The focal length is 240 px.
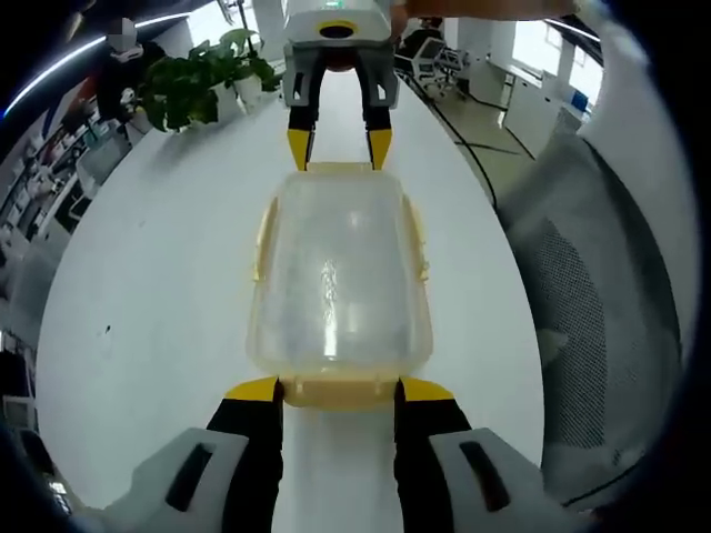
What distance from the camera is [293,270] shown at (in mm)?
196

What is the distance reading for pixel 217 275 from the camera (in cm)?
25.5

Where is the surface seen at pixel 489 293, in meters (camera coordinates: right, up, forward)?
(0.150, -0.026, 0.222)

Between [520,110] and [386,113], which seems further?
[520,110]

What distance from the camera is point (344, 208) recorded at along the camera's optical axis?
218 millimetres

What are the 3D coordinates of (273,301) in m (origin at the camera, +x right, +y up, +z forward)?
(-0.064, -0.027, 0.187)

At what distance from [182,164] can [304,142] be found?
1.502 feet

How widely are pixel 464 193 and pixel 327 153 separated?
23.0cm

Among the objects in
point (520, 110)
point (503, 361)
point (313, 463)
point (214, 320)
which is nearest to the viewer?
point (313, 463)

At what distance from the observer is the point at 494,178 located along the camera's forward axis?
4.991 ft

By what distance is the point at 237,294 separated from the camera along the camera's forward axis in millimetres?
241

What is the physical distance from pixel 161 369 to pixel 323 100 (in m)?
0.668

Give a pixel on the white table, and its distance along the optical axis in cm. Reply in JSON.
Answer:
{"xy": [156, 278], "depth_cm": 26.2}

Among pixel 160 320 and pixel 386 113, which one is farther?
pixel 160 320

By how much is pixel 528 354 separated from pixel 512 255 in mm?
124

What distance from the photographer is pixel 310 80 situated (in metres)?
0.153

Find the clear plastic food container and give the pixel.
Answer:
(339, 267)

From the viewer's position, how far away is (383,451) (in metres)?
0.156

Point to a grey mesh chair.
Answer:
(600, 289)

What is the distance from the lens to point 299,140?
184 mm
